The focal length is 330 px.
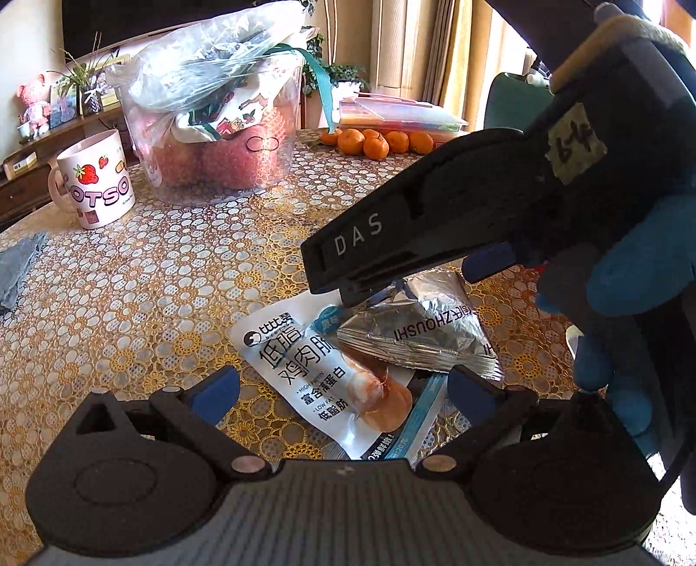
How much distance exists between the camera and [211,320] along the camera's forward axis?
20.5cm

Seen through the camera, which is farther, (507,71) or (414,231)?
(507,71)

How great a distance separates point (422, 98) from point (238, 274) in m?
1.622

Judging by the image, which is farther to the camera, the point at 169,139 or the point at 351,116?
the point at 351,116

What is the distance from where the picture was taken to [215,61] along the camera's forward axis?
0.824 feet

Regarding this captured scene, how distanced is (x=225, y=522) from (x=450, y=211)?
8.6 centimetres

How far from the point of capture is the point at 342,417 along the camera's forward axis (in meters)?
0.147

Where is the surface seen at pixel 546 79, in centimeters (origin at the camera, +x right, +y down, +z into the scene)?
(28.9, -30.1, 32.4)

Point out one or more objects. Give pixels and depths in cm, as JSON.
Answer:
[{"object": "white chicken-breast packet", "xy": [313, 370], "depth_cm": 15.9}]

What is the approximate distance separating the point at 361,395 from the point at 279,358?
0.047 m

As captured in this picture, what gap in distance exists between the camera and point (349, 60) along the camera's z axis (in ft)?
4.765

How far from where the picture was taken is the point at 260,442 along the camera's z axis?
0.482 ft

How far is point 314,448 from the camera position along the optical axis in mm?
146

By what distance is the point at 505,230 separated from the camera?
0.086 metres

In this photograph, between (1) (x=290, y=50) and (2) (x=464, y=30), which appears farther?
(2) (x=464, y=30)

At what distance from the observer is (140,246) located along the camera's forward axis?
0.865 ft

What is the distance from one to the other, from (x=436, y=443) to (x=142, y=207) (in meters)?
0.371

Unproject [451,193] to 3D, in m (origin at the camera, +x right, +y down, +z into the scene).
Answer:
(0.028, -0.026, 0.081)
